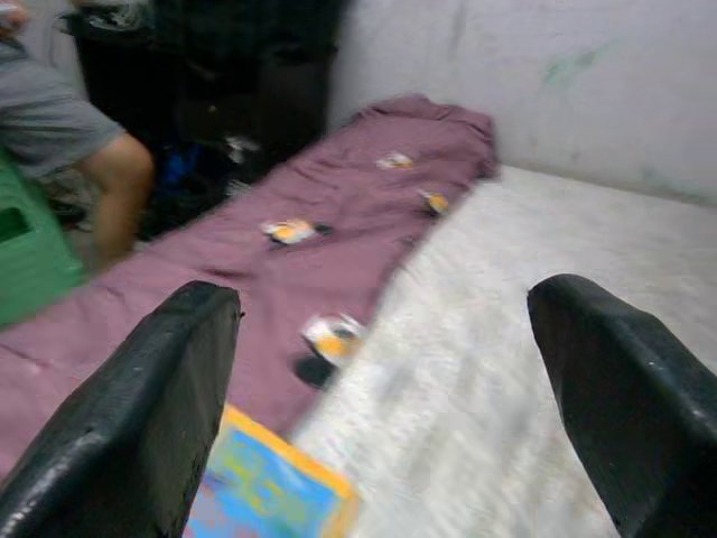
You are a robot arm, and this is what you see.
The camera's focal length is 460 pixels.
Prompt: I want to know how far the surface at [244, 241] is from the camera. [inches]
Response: Roughly 30.2 in

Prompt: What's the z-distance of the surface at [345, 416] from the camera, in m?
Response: Roughly 0.477 m

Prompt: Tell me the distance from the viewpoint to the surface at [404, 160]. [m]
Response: Roughly 1.072 m

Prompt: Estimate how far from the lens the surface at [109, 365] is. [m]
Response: Roughly 0.065 m

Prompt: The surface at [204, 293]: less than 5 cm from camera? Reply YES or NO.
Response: NO

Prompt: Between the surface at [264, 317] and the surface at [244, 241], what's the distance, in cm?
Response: Roughly 22.7 cm

